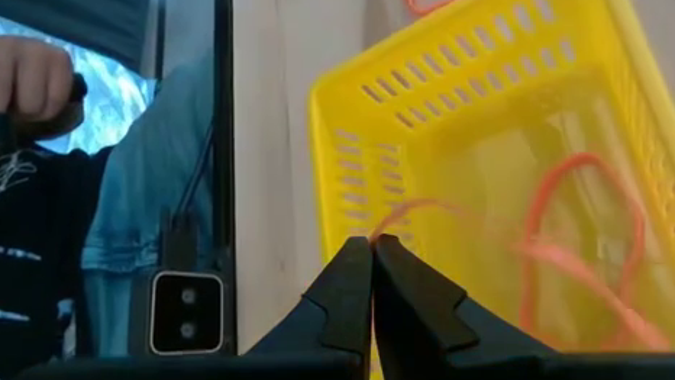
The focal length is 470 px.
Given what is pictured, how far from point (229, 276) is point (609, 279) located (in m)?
0.200

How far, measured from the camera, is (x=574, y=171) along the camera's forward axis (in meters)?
0.173

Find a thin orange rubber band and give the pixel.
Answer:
[584,250]

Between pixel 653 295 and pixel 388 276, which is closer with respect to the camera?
pixel 388 276

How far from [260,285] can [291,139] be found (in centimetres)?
8.6

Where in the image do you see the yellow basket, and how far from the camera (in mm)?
[611, 134], 168 mm

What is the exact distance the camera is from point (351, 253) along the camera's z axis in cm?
9.3

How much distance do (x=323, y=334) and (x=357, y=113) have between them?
0.478 feet

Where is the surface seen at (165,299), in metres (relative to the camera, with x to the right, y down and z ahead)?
(-0.092, 0.058, 0.251)

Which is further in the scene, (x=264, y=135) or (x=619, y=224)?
(x=264, y=135)

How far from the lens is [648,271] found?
15.3 cm

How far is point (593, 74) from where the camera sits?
175mm

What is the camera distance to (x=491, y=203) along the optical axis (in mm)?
190

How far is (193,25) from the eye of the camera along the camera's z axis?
2.017 meters

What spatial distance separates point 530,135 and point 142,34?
7.509ft

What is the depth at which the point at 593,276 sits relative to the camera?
0.533ft

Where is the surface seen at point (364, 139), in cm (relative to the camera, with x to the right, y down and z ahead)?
(1.2, -2.2, 20.5)

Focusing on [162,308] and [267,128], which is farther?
[267,128]

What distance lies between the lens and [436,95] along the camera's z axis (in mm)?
194
